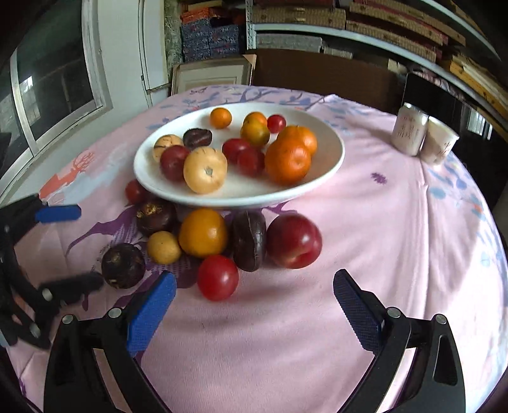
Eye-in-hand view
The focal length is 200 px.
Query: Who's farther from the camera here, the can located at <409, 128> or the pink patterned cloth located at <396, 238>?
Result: the can
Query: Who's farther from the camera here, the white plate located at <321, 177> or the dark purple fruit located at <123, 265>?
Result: the white plate
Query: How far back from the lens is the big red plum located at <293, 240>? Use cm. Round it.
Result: about 12 centimeters
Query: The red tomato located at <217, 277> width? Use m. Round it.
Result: about 0.03 meters
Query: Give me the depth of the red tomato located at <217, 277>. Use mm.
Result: about 115 millimeters
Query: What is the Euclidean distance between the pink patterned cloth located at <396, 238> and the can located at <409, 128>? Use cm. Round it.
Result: about 23 centimeters
